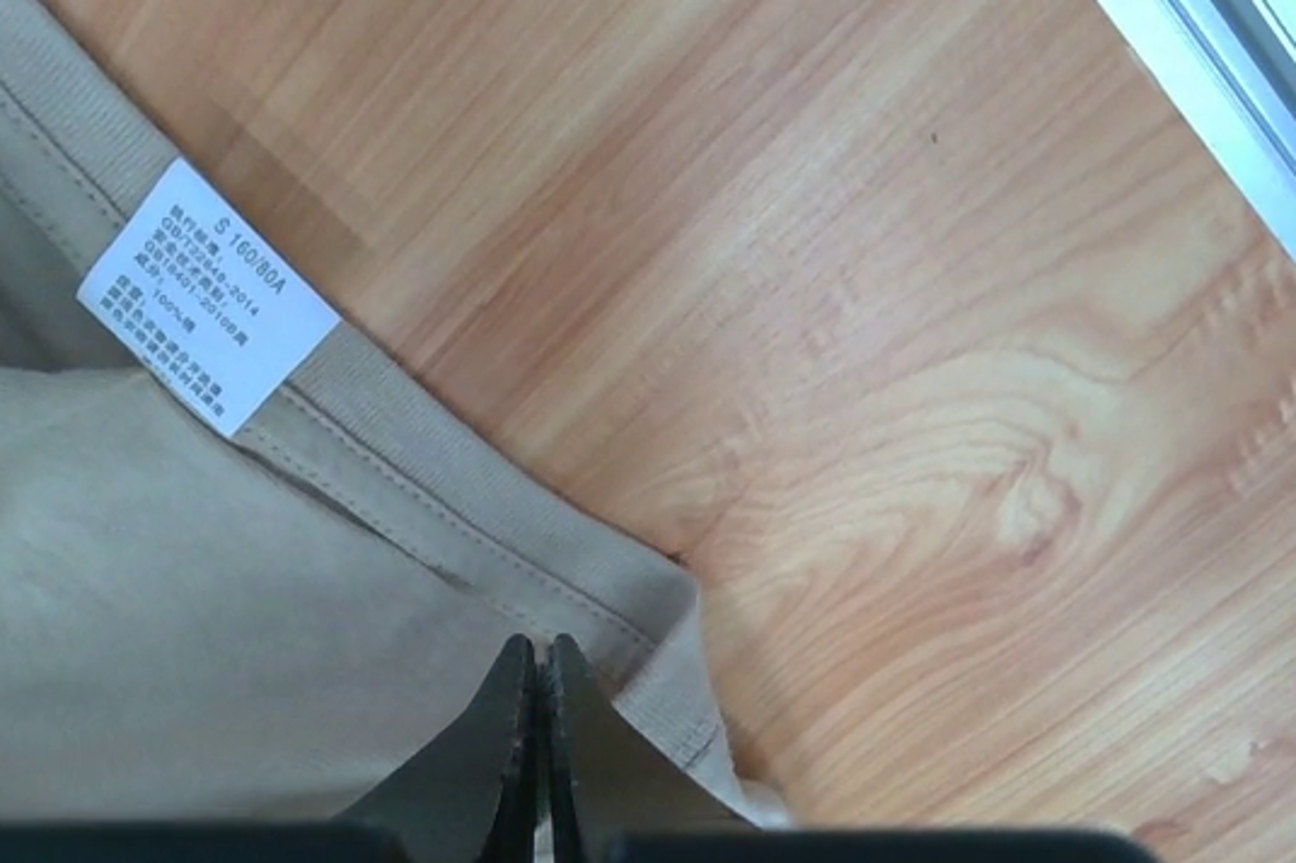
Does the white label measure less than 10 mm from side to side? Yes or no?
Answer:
no
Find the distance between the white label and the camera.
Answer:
144 mm
